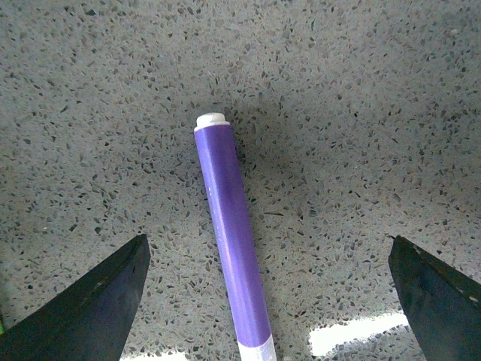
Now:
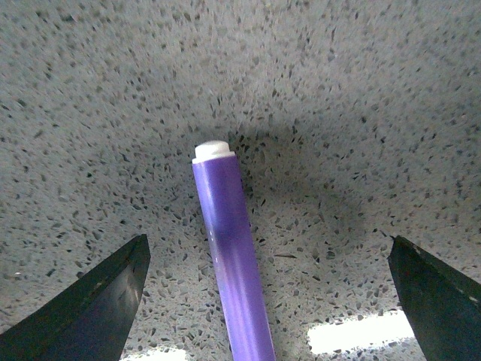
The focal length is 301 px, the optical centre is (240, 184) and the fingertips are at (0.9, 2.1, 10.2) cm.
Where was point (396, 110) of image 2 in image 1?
[367, 88]
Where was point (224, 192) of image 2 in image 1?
[222, 161]
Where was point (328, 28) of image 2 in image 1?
[309, 20]
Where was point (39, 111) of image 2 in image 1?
[65, 90]
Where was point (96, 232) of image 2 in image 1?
[112, 193]
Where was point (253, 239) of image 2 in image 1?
[246, 199]
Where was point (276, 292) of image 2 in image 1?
[266, 246]
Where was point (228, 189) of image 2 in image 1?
[225, 158]
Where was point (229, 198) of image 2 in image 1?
[226, 166]
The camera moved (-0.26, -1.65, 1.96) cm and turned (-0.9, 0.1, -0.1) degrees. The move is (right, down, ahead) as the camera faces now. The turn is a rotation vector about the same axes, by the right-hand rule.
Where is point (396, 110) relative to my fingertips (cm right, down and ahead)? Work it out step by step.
In image 1: (367, 88)
Lens distortion: small
Without the rotation = (367, 88) rotated by (0.9, -0.1, 0.1) degrees = (367, 83)
Disparity in x = 367 - 396 = -29 px
Pixels from centre = 367 - 240 = 127 px
Depth = (focal length * move right - pixels from centre * move ahead) / disparity = (301 * (-0.26) - 127 * 1.96) / (-29) = (-78.26 - 248.92) / (-29) = -327.18 / (-29) = 11.3 cm
Right of the camera = (x - centre x) * depth / focal length = (396 - 240) * 11.3 / 301 = 5.9 cm
Down from the camera = (y - centre y) * depth / focal length = (110 - 184) * 11.3 / 301 = -2.8 cm
From the fingertips = (right, down, depth) - fingertips = (5.9, -2.8, 11.3) - (0.9, 2.1, 10.2) = (5.0, -4.9, 1.1) cm
If I closed now, would that point be between the fingertips? no
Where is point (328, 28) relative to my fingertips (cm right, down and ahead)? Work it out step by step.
In image 1: (309, 20)
Lens distortion: small
Without the rotation = (309, 20) rotated by (0.9, -0.1, 0.1) degrees = (309, 14)
Disparity in x = 309 - 328 = -19 px
Pixels from centre = 309 - 240 = 69 px
Depth = (focal length * move right - pixels from centre * move ahead) / disparity = (301 * (-0.26) - 69 * 1.96) / (-19) = (-78.26 - 135.24) / (-19) = -213.5 / (-19) = 11.2 cm
Right of the camera = (x - centre x) * depth / focal length = (328 - 240) * 11.2 / 301 = 3.3 cm
Down from the camera = (y - centre y) * depth / focal length = (28 - 184) * 11.2 / 301 = -5.8 cm
From the fingertips = (right, down, depth) - fingertips = (3.3, -5.8, 11.2) - (0.9, 2.1, 10.2) = (2.4, -7.9, 1.0) cm
If I closed now, would that point be between the fingertips? no
